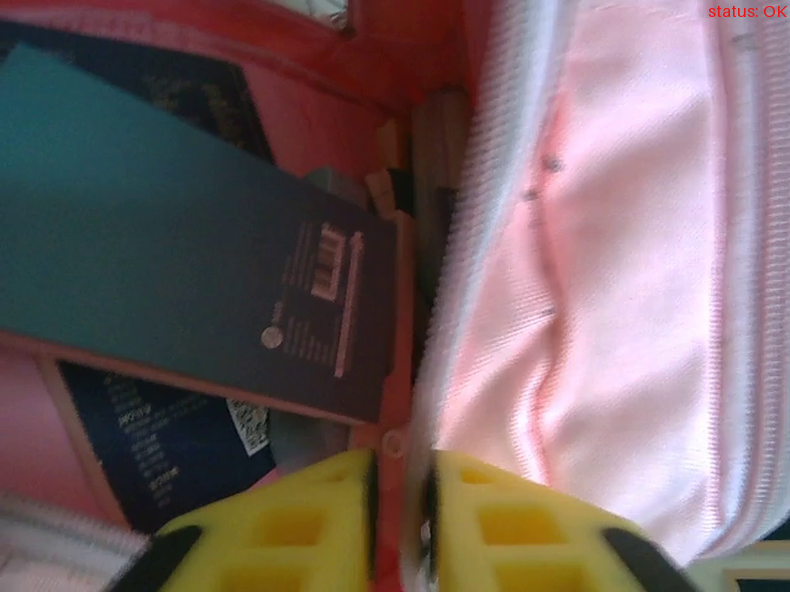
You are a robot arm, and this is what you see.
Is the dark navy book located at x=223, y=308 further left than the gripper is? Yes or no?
Yes.
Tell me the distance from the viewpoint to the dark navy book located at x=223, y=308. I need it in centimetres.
The distance between the camera and the dark navy book located at x=223, y=308 comes out to 16.3 cm.
